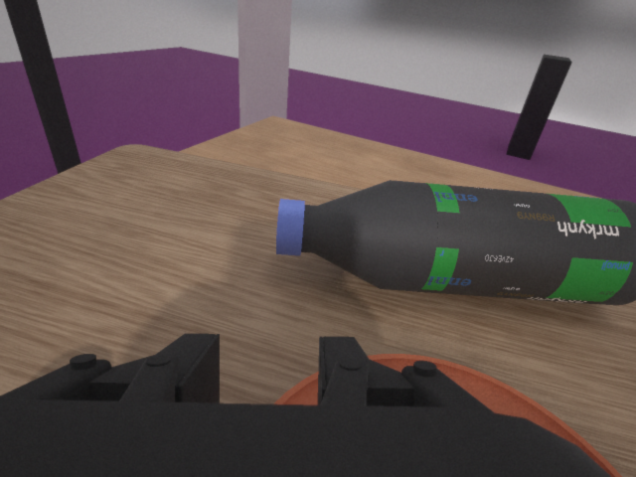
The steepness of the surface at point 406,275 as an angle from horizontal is 82°.
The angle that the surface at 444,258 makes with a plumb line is 14°.
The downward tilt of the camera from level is 33°.
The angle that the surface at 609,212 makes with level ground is 15°.
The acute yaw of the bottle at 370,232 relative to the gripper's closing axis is 0°.
